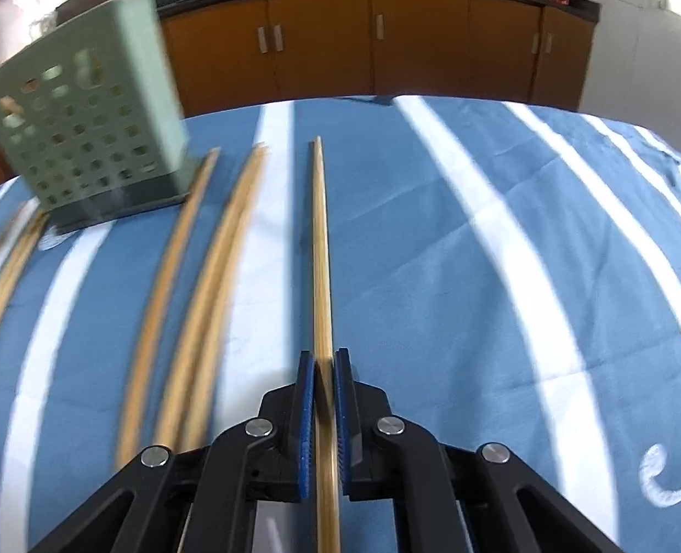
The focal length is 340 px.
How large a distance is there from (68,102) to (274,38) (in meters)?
1.162

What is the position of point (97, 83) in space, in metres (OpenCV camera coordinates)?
(-0.132, -0.107, 0.127)

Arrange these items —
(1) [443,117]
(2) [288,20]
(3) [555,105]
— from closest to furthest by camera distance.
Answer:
1. (1) [443,117]
2. (2) [288,20]
3. (3) [555,105]

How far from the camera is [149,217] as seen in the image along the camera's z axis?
0.645 feet

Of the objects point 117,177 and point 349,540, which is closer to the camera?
point 349,540

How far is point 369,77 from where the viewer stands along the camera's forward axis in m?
1.181

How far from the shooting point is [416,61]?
1139 millimetres

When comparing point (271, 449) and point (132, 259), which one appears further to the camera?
point (132, 259)

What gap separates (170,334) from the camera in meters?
0.140

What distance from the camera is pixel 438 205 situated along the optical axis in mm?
191

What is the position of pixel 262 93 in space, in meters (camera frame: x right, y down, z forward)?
(-0.298, -0.720, 1.167)

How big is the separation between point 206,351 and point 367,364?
0.066m

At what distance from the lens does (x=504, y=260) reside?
0.161 metres

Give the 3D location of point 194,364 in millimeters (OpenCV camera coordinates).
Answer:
(-60, 37, 128)

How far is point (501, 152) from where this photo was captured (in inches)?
9.23

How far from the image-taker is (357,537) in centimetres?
8.7

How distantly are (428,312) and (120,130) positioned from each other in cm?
19.7

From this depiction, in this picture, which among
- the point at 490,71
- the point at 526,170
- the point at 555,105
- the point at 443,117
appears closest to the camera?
the point at 526,170

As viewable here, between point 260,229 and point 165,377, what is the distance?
0.094m

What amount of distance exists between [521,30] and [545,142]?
1.348 m

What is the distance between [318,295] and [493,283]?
84 mm

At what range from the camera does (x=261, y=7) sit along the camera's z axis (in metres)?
0.893

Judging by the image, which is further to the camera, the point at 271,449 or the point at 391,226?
the point at 391,226
